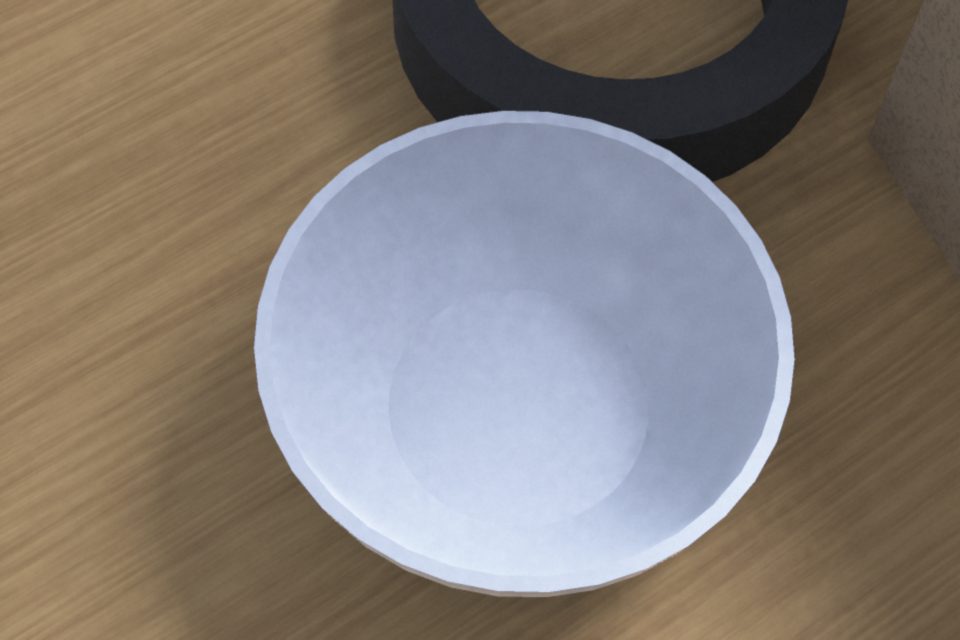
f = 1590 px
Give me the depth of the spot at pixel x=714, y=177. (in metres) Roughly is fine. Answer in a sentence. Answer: From where the picture was taken, the spot at pixel x=714, y=177 is about 0.37 metres away.
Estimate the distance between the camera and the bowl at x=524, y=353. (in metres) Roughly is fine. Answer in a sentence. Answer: The camera is separated from the bowl at x=524, y=353 by 0.35 metres.
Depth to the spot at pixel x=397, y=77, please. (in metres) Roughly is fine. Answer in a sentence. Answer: The spot at pixel x=397, y=77 sits 0.39 metres from the camera.
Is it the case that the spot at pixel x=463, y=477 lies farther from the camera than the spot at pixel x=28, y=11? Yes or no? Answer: No
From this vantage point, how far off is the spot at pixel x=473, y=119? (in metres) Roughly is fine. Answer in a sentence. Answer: The depth at the spot at pixel x=473, y=119 is 0.34 metres.
